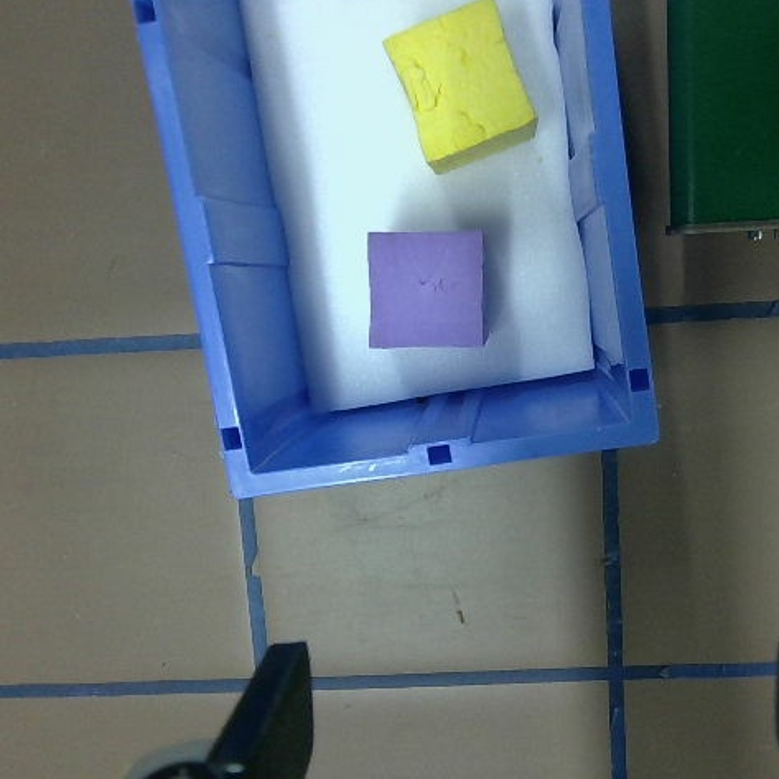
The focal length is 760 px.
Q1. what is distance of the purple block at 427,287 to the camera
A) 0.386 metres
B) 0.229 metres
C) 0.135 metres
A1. A) 0.386 metres

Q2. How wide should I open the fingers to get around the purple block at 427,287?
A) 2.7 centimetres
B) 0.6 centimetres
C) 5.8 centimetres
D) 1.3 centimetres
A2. C) 5.8 centimetres

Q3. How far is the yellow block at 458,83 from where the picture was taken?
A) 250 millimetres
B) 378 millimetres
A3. B) 378 millimetres

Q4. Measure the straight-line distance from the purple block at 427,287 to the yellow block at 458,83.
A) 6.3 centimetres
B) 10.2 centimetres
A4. B) 10.2 centimetres

